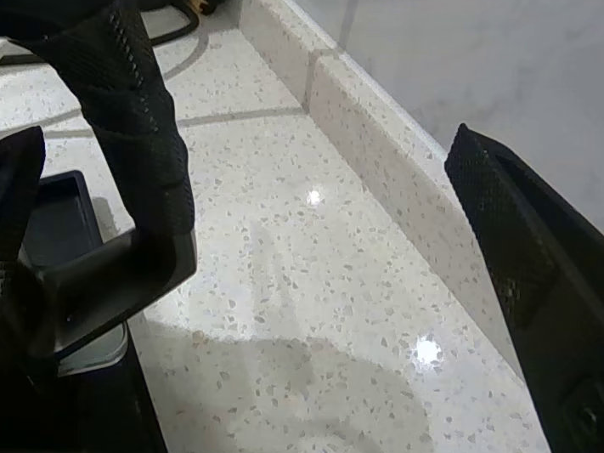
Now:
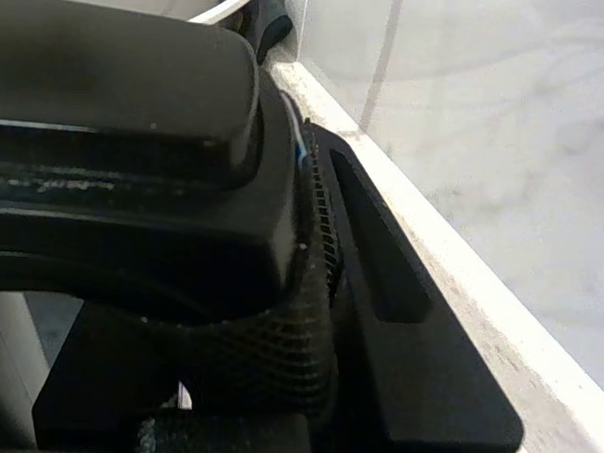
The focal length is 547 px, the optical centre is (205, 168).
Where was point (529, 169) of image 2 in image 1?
[521, 70]
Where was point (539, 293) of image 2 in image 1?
hidden
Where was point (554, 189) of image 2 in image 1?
[548, 90]
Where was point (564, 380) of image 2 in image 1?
hidden
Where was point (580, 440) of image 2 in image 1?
hidden
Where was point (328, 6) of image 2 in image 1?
out of view
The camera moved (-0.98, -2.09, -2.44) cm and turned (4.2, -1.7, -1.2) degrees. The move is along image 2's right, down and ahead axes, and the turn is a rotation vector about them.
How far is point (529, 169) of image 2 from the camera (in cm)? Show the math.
Same point in image 1: (521, 70)
Lens distortion: small
With the camera's turn undone = (521, 70) rotated by (-4.2, 1.7, 1.2) degrees = (541, 116)
Shift in y = 116 - 169 = -53 px
Pixels from centre = 116 - 168 = -52 px
Depth = (focal length · move down - pixels from centre · move ahead) / shift = (547 · (-2.09) - (-52) · (-2.44)) / (-53) = (-1143.23 - 126.88) / (-53) = -1270.11 / (-53) = 24.0 cm
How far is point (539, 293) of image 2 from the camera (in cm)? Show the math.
Same point in image 1: hidden, so can't triangulate
Depth ≈ 24.7 cm
